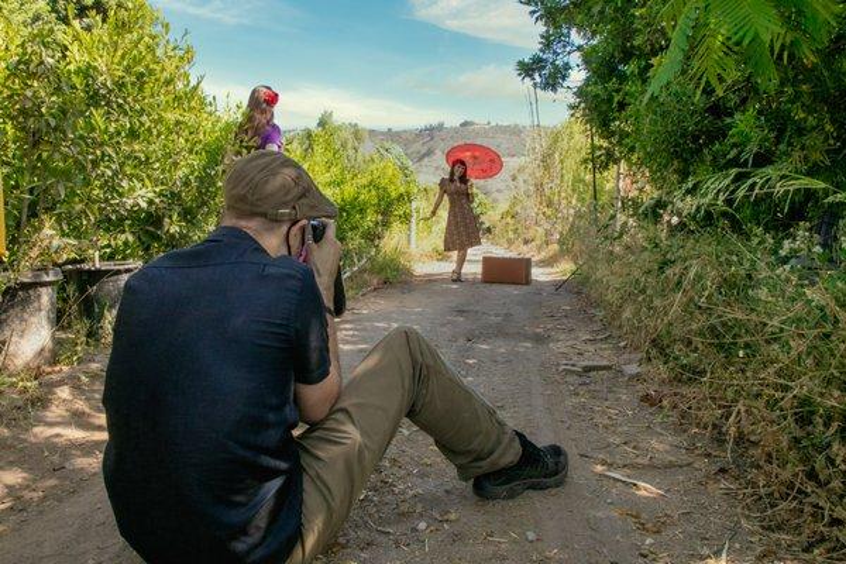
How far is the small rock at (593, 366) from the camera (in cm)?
516.4
